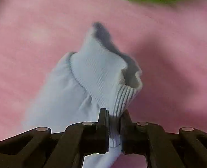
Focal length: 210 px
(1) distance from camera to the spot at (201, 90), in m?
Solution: 0.168 m.
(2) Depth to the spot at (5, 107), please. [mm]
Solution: 378 mm.
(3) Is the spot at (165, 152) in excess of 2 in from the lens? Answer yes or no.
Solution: Yes.
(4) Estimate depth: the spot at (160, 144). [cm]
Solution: 7.9 cm.
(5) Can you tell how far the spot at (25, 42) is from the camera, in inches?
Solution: 14.2 in.
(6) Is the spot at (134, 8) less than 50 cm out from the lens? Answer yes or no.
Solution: Yes.
